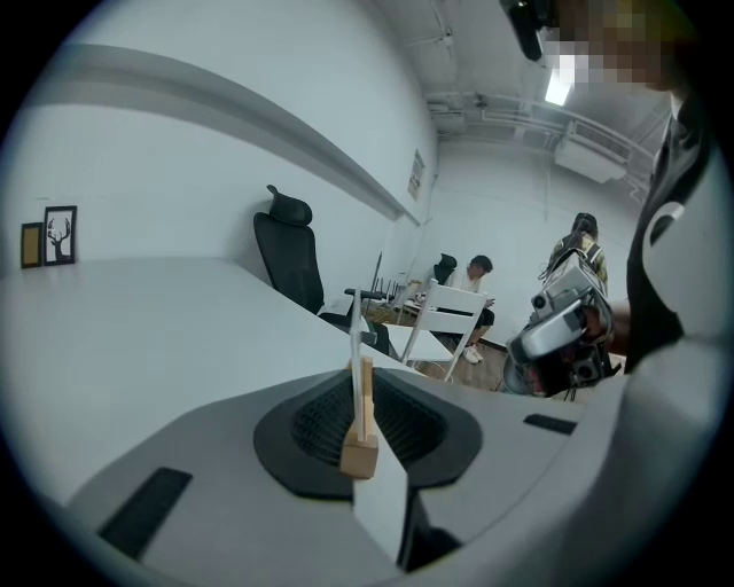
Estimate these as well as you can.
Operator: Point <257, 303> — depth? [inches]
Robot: Looks like 14.4 inches.
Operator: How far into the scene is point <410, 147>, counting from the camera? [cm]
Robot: Approximately 144.9 centimetres.
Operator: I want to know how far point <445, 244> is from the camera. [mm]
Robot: Close to 2293 millimetres.
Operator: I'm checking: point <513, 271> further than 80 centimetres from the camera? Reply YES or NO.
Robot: YES
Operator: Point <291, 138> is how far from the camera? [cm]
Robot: 70.4 centimetres, roughly.
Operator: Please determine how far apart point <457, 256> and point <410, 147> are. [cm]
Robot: roughly 150.5 centimetres
